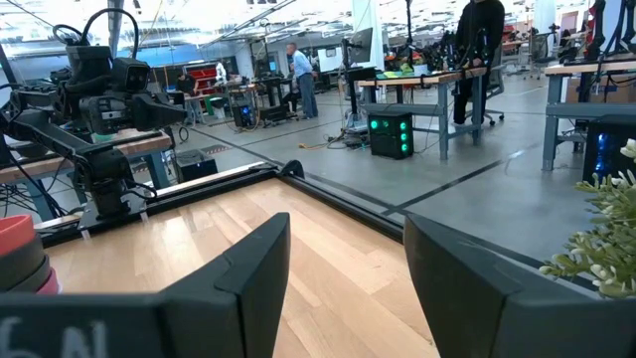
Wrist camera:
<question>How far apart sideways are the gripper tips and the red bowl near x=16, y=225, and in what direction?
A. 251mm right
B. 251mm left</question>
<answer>B.</answer>
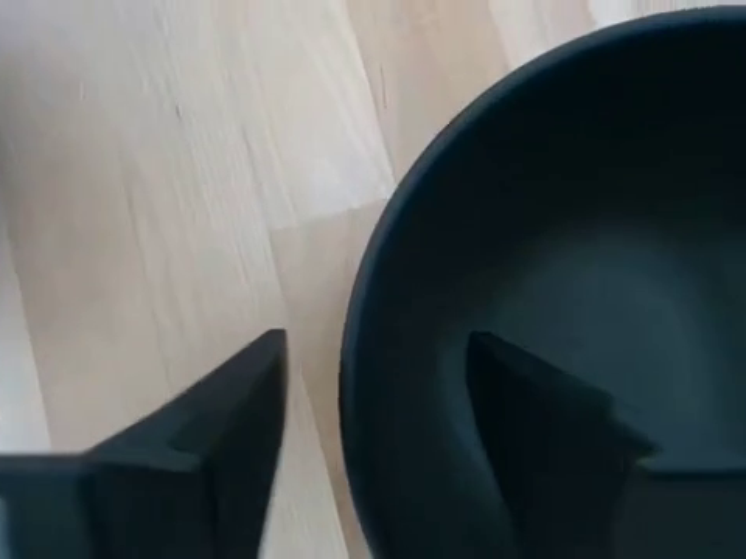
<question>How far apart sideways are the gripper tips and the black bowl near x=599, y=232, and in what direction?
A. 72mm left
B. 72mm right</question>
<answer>B.</answer>
